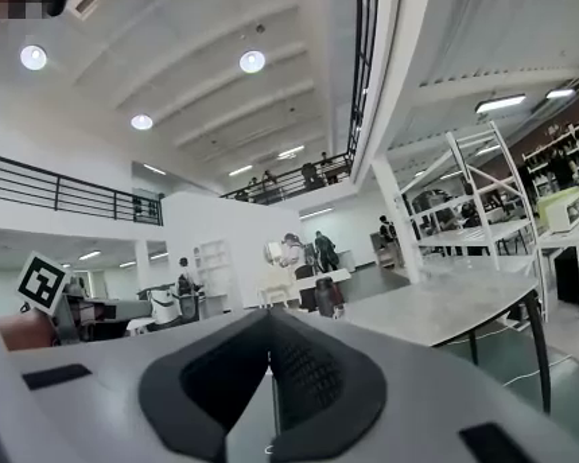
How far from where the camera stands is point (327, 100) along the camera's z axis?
5.21 m

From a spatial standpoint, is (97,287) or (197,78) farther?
(97,287)

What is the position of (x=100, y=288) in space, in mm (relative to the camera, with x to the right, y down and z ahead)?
(-8155, 2747, 6730)

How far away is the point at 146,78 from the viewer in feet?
11.89

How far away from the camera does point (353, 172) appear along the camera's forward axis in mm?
4950

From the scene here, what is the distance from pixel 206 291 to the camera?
4.70 metres

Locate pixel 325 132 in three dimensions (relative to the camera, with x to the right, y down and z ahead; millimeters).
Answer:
(1534, -4070, 7810)

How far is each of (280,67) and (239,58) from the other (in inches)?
51.26

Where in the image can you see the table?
(473, 302)

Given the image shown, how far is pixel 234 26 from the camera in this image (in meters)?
3.16

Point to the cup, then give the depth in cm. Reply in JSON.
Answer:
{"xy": [325, 295], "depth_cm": 101.4}

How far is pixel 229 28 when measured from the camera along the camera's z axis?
3.19 meters

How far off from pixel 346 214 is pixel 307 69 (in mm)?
4760

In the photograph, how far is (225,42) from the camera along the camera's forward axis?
3.54 metres

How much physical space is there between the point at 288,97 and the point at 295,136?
2.35 meters

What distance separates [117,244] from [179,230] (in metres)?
1.69

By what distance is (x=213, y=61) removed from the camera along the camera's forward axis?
3973mm

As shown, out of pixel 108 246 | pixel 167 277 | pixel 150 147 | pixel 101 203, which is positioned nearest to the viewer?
pixel 101 203
